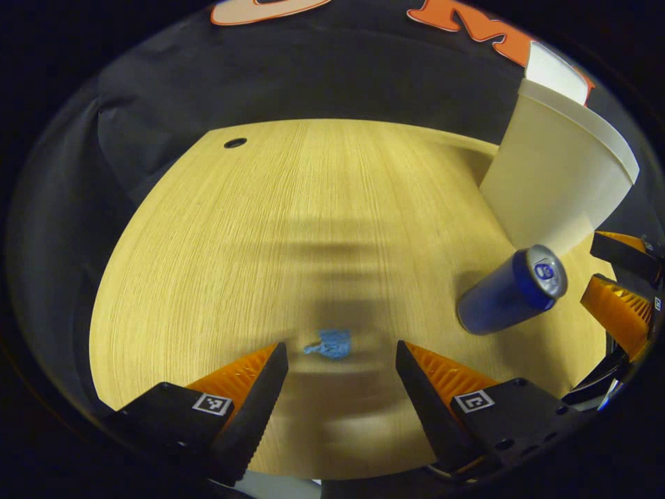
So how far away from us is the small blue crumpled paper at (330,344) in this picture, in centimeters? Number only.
16.3
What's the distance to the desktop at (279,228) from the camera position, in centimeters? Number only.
23.7
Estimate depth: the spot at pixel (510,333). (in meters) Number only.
0.167
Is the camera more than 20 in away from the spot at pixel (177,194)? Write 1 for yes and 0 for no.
0
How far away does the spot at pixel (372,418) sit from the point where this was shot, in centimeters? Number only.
12.6
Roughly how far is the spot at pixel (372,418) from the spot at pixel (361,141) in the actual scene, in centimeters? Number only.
45.6
